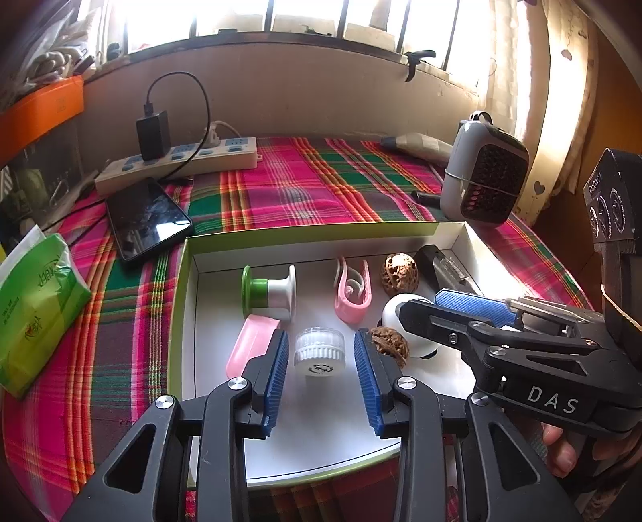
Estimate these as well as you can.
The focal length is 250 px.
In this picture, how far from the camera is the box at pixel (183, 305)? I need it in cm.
~12.7 centimeters
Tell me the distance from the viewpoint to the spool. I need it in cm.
~13.9 centimeters
